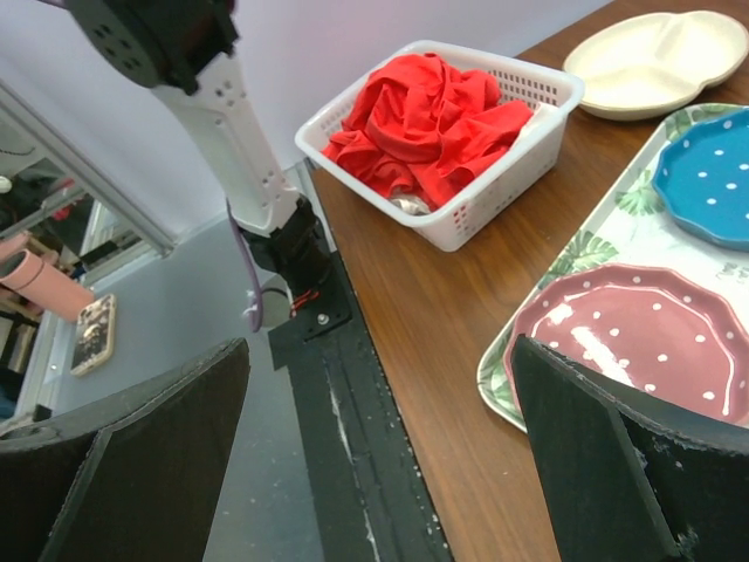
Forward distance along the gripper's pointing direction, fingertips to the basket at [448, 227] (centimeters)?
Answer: 29.9 centimeters
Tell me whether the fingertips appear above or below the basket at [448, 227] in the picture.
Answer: Below
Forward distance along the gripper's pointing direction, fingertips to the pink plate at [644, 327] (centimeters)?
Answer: 15.5 centimeters
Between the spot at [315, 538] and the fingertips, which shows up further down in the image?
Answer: The spot at [315, 538]
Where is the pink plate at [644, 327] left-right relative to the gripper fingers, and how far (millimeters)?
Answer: Right: 237 millimeters
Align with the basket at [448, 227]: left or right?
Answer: Right
